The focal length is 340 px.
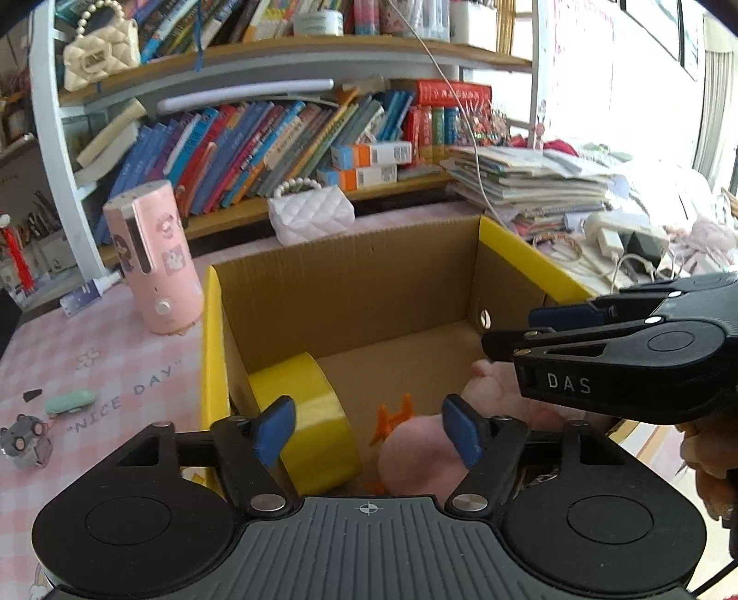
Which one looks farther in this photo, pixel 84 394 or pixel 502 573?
pixel 84 394

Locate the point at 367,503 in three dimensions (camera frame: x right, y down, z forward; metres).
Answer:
(-0.001, 0.036, 0.061)

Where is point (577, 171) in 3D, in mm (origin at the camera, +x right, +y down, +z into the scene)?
(337, -241, 452)

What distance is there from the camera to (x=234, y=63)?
0.438m

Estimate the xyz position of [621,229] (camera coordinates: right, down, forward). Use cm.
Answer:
(41.9, -15.0, 44.9)

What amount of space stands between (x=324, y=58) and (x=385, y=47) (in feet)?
0.404

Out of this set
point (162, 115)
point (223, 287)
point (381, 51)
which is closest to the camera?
point (223, 287)

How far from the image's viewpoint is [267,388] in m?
0.195

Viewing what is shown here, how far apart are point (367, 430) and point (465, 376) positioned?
0.345ft

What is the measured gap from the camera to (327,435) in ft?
0.578

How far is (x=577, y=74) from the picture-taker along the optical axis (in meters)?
0.932

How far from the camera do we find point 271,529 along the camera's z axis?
0.170 ft

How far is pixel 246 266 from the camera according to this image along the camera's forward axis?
24.3 centimetres

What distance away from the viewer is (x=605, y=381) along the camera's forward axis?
0.307ft

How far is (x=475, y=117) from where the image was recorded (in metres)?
0.622

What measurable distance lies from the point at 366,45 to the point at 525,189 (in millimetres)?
365

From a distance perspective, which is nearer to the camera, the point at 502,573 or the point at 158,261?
the point at 502,573

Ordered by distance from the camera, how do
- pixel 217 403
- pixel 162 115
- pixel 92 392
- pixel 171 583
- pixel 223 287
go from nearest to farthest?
pixel 171 583
pixel 217 403
pixel 223 287
pixel 92 392
pixel 162 115

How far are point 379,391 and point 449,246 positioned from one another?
14.3 cm

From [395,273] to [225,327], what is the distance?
148mm

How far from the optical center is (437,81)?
0.628 m

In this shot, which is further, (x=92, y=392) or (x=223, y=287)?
(x=92, y=392)

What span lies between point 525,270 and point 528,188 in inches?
12.89
